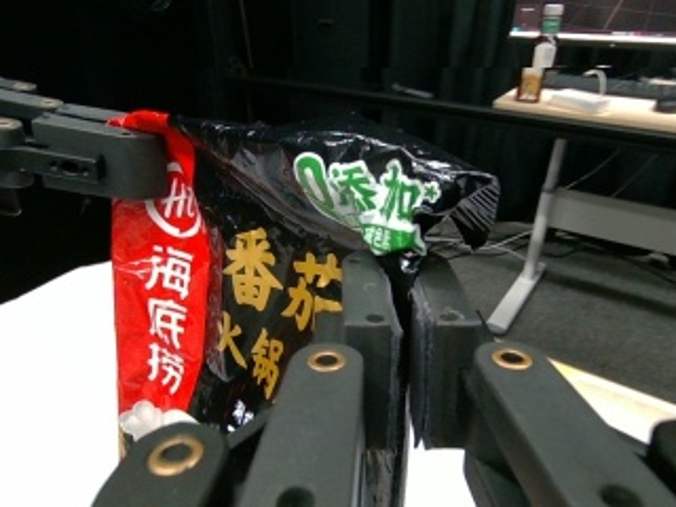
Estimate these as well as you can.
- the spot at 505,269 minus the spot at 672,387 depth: 0.552 m.
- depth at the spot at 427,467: 0.348 m.
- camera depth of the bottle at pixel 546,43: 1.047 m.
